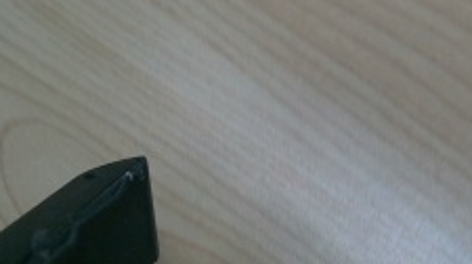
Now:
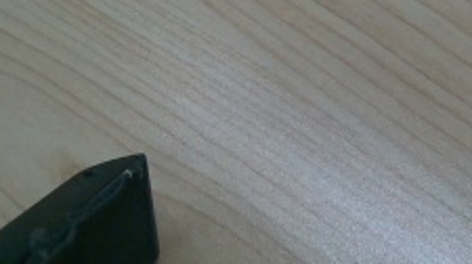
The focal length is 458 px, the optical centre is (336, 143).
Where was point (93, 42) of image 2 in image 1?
[123, 93]
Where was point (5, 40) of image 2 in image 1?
[42, 91]
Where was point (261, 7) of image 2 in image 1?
[277, 60]
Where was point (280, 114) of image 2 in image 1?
[295, 164]
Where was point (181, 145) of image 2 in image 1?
[205, 194]
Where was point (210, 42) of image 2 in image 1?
[231, 94]
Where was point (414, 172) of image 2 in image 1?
[418, 222]
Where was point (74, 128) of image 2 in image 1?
hidden
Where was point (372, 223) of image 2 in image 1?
out of view
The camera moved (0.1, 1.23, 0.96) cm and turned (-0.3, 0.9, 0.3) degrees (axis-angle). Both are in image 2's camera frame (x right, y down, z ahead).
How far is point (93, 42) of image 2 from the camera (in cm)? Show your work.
In image 1: (123, 93)
Lens distortion: small
With the camera's turn undone = (123, 93) rotated by (0.3, -0.9, -0.3) degrees = (114, 91)
Parallax in y = 91 - 42 = 49 px
Pixels from centre = 91 - 143 = -52 px
Depth = (focal length * move down - pixels from centre * move ahead) / parallax = (458 * 1.23 - (-52) * 0.96) / 49 = (563.34 - (-49.92)) / 49 = 613.26 / 49 = 12.5 cm
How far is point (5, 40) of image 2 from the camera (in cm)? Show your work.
In image 1: (42, 91)
Lens distortion: small
With the camera's turn undone = (42, 91) rotated by (0.3, -0.9, -0.3) degrees = (31, 90)
Parallax in y = 90 - 40 = 50 px
Pixels from centre = 90 - 143 = -53 px
Depth = (focal length * move down - pixels from centre * move ahead) / parallax = (458 * 1.23 - (-53) * 0.96) / 50 = (563.34 - (-50.88)) / 50 = 614.22 / 50 = 12.3 cm
